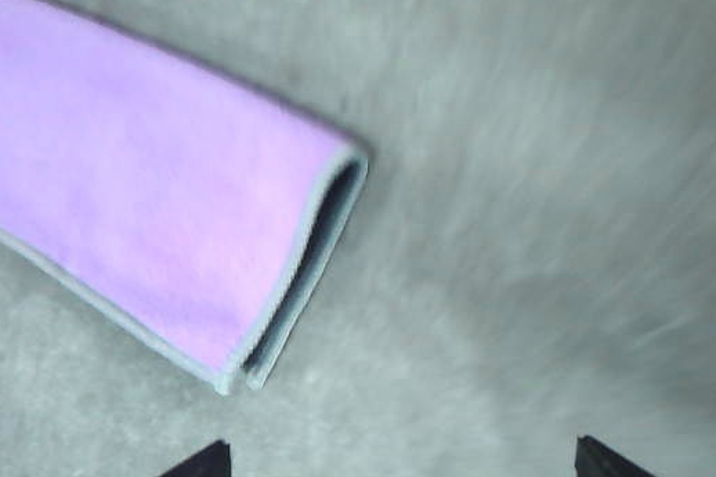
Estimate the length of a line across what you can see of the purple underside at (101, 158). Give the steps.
True size ≈ 10.4 cm
Endpoints: (51, 260), (157, 49)
Apparent size = √((157 - 51)² + (260 - 49)²) = 236 px
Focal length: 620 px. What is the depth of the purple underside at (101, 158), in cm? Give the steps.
Distance = focal length · true size / apparent size = 620 · 10.4 / 236 = 27.3 cm
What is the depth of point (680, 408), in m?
0.202
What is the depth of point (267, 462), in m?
0.247
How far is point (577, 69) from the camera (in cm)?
22.2
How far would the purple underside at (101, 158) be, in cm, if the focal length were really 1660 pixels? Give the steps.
Distance = focal length · true size / apparent size = 1660 · 10.4 / 236 = 73.2 cm
